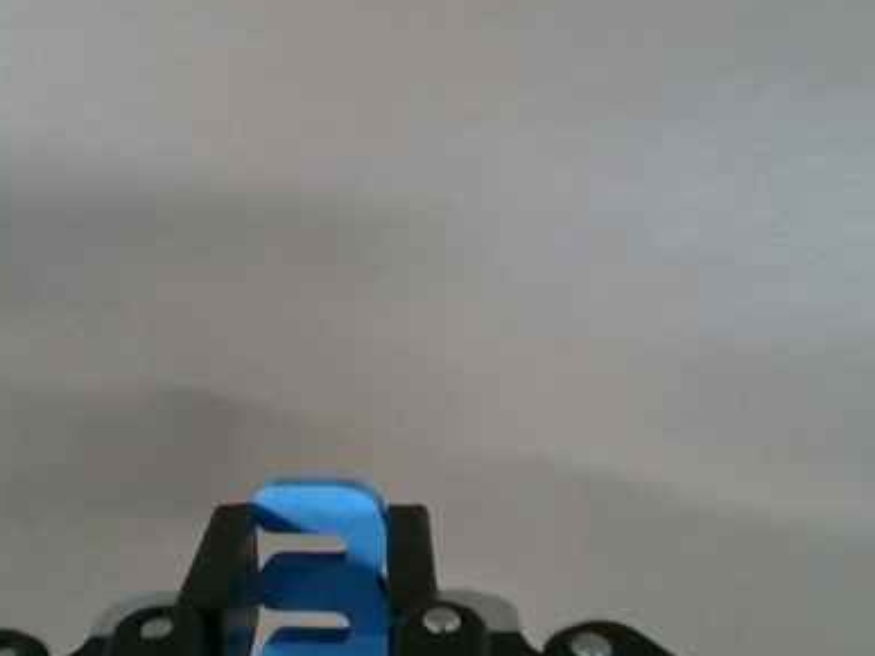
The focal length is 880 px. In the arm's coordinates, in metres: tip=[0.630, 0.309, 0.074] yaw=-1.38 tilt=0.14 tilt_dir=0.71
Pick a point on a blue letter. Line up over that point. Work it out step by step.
Blue letter: pixel (322, 589)
Going straight down, the gripper lands at: (320, 550)
Error right in the picture ≈ 0.003 m
Error up in the picture ≈ -0.001 m
Picture right, in the arm's axes = (cos(yaw), sin(yaw)) = (cos(-1.38), sin(-1.38)) = (0.190, -0.982)
Picture up, in the arm's axes = (-sin(yaw), cos(yaw)) = (0.982, 0.190)
Move = error right × picture right + error up × picture up = 0.003 × (0.190, -0.982) + (-0.001) × (0.982, 0.190) = (0.000, -0.003) m
Goal = tip + move = (0.630, 0.309) + (0.000, -0.003) = (0.630, 0.306) m
Length of the move = √(0.000² + (-0.003)²) = 0.003 m
Already lined up (within 0.02 m)? 0.003 < 0.02, so yes
